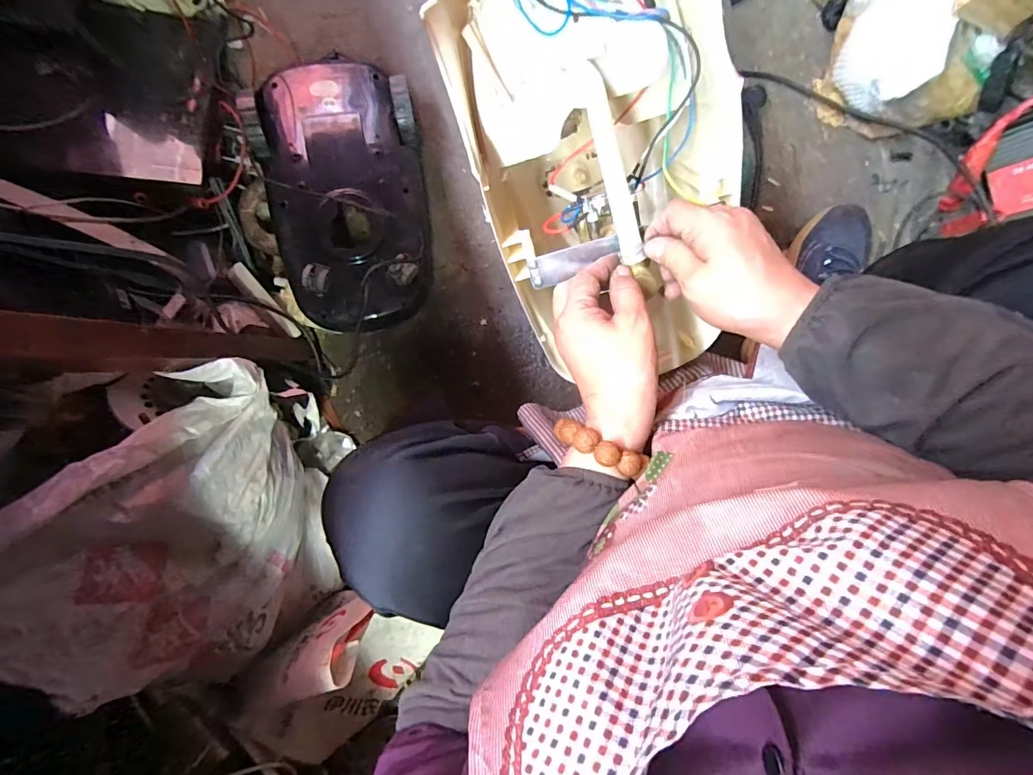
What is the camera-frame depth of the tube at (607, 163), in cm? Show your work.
Edges: (585, 60), (636, 265)
Real size across the view ≈ 16.6 cm
Size in the image = √((636 - 585)² + (265 - 60)²) = 211 px
Focal length ≈ 470 px
Depth = focal length × real size / size in the image = 470 × 16.6 / 211 = 37.0 cm
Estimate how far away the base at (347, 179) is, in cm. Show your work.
Edges: (314, 62), (383, 329)
Real size across the view ≈ 41.3 cm
Size in the image = √((383 - 314)² + (329 - 62)²) = 276 px
Depth = focal length × real size / size in the image = 470 × 41.3 / 276 = 70.3 cm
